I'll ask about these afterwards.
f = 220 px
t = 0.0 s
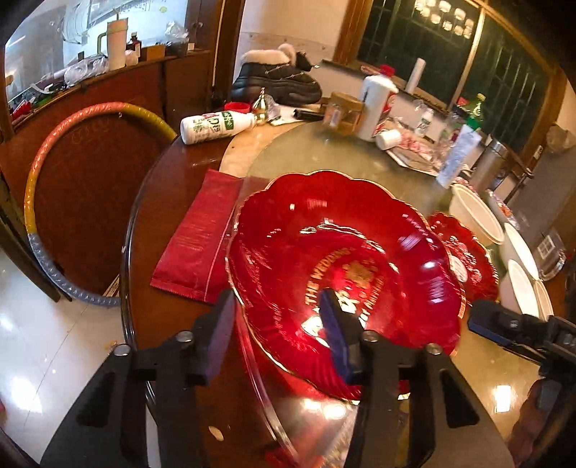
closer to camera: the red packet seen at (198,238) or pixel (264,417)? Pixel (264,417)
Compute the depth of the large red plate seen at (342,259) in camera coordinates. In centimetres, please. 20.1 centimetres
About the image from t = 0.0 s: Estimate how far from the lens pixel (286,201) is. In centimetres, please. 19.5 centimetres
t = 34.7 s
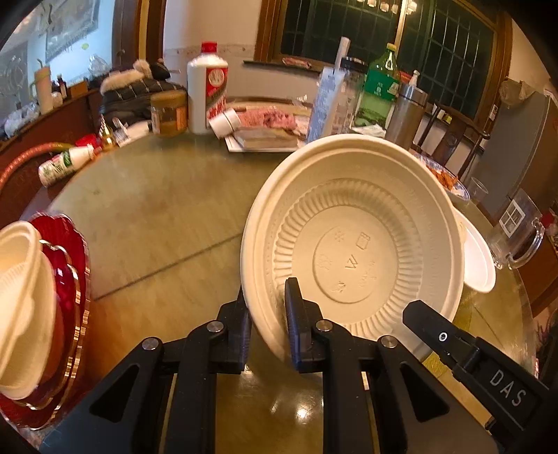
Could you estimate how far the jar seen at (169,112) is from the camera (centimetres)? 31.7 centimetres
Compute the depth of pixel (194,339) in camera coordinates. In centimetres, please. 7.0 centimetres
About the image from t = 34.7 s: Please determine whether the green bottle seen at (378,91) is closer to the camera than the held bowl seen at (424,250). No
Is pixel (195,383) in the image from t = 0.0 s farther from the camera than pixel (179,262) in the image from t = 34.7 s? No
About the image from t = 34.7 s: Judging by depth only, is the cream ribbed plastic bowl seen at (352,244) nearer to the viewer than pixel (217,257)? Yes
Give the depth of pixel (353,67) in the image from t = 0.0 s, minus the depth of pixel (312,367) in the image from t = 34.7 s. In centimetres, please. 111.9 centimetres
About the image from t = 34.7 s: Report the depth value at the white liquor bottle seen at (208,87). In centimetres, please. 30.7 centimetres
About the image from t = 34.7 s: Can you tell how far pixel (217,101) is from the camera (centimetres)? 33.6 centimetres
